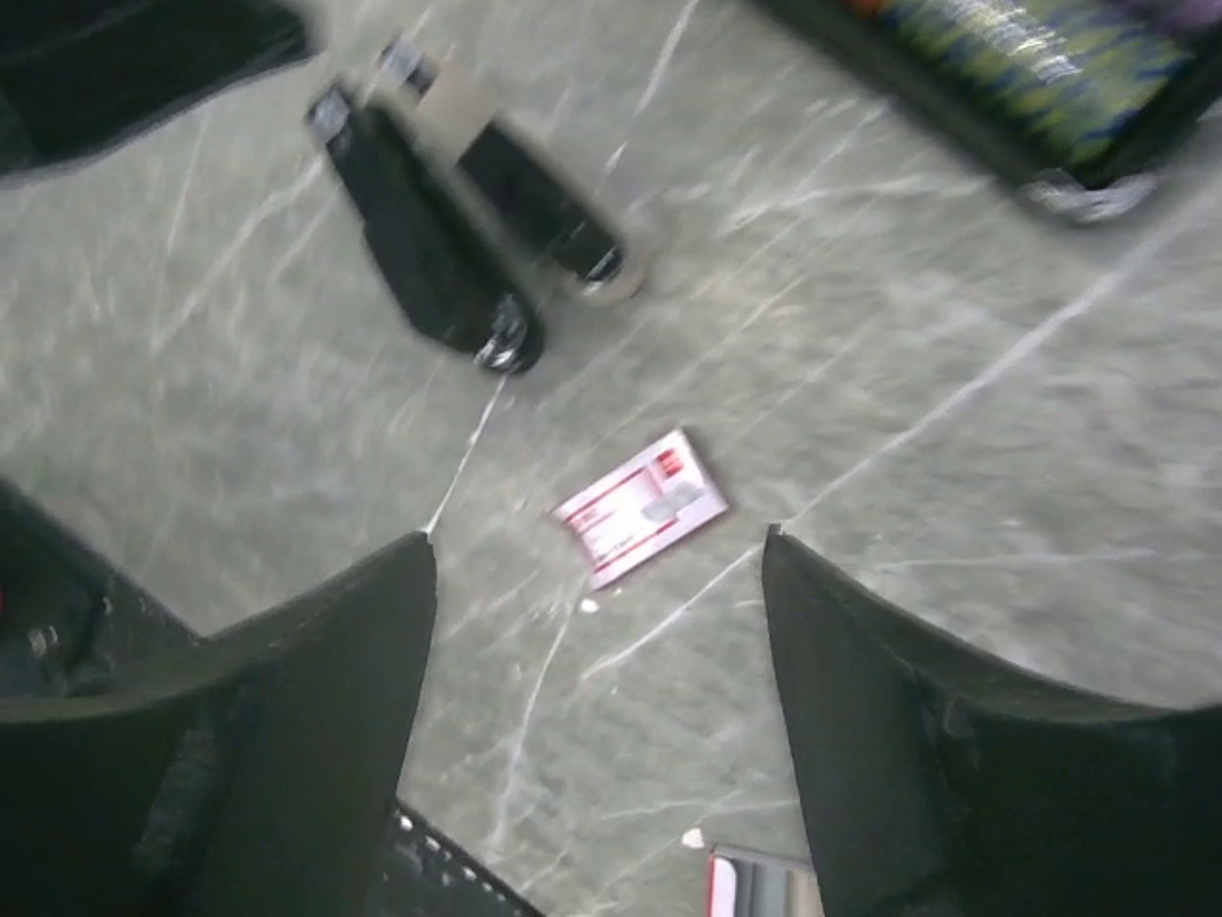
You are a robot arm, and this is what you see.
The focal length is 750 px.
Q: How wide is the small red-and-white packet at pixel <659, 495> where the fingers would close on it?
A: About 3.8 cm across.
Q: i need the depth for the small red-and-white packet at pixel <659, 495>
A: I'd say 30.6 cm.
